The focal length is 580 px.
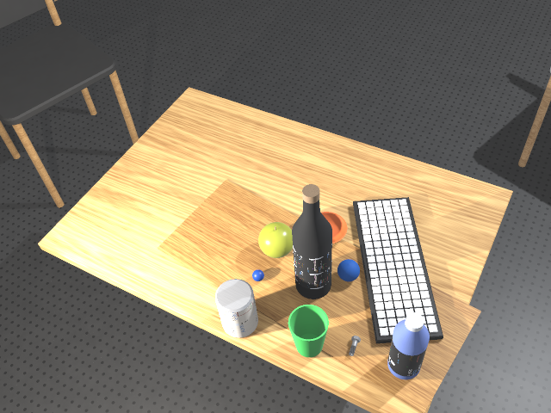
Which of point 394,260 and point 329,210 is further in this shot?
point 329,210

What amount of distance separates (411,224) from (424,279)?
14.5 centimetres

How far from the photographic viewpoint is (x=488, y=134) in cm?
236.8

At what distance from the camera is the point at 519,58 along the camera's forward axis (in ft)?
8.765

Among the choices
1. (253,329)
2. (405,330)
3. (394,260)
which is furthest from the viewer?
(394,260)

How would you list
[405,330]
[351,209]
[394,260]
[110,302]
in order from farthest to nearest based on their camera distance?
[110,302], [351,209], [394,260], [405,330]

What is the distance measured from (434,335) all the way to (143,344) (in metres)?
1.060

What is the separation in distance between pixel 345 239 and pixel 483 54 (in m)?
1.799

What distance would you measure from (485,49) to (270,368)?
1.853 m

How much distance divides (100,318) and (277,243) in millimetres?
966

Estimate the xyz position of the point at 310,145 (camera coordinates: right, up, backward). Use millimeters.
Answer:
(90, 157, -1502)

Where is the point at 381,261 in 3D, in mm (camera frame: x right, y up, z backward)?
(227, -117, -1237)

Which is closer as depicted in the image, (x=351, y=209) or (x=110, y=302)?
(x=351, y=209)

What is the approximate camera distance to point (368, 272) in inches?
48.24

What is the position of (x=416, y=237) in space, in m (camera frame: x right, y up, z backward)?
(0.309, -0.069, -1.274)

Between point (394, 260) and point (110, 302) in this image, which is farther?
point (110, 302)

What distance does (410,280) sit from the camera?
47.31 inches

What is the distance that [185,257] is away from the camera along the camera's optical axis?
129.7cm

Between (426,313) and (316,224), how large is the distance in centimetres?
30.9

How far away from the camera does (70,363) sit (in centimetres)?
183.8

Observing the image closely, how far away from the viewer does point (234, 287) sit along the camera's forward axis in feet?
3.651

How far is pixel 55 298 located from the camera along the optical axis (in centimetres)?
199.6

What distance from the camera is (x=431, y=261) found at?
4.106 feet
